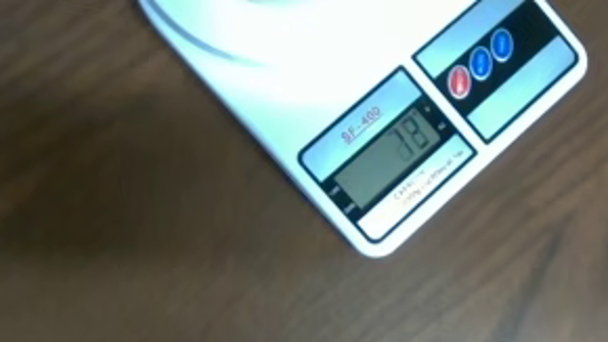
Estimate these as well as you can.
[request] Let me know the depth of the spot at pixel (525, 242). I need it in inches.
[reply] That's 12.8 inches.
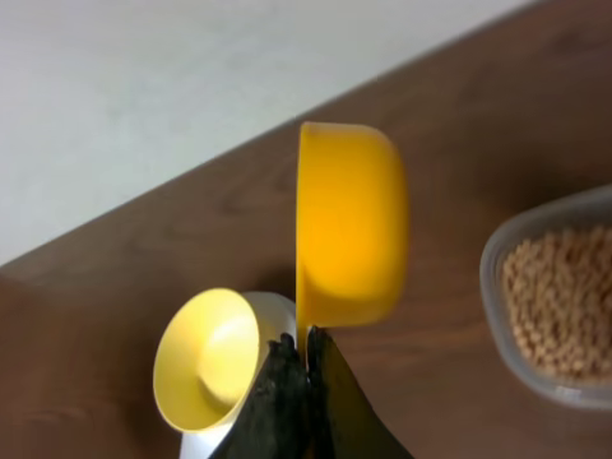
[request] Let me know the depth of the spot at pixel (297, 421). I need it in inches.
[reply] That's 2.5 inches.
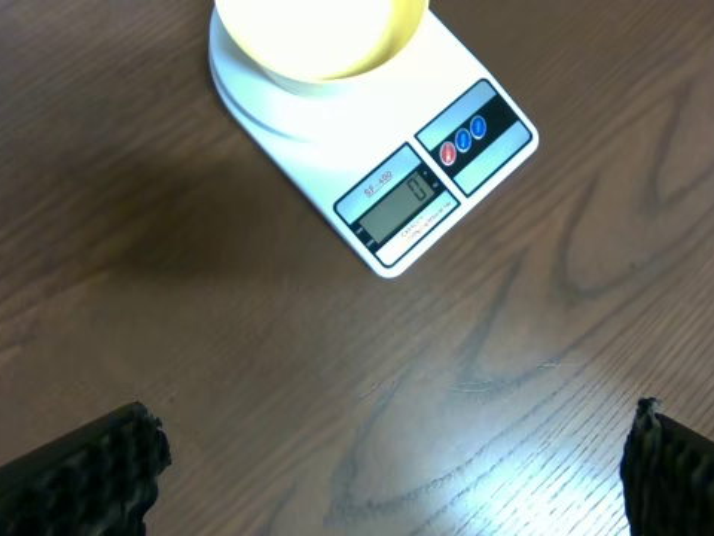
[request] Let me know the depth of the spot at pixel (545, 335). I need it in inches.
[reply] That's 12.7 inches.
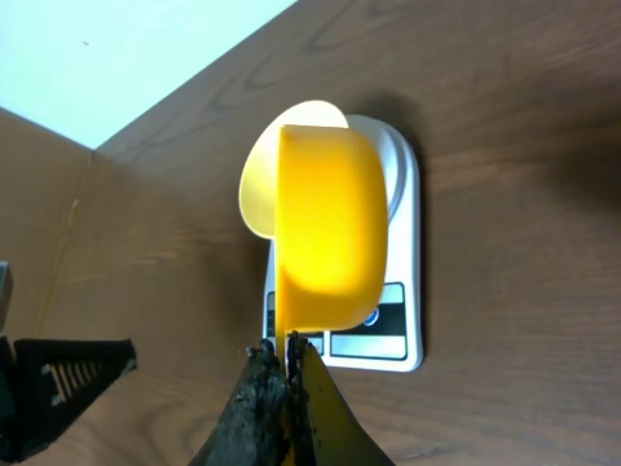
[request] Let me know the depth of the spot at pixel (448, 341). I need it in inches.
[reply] That's 11.8 inches.
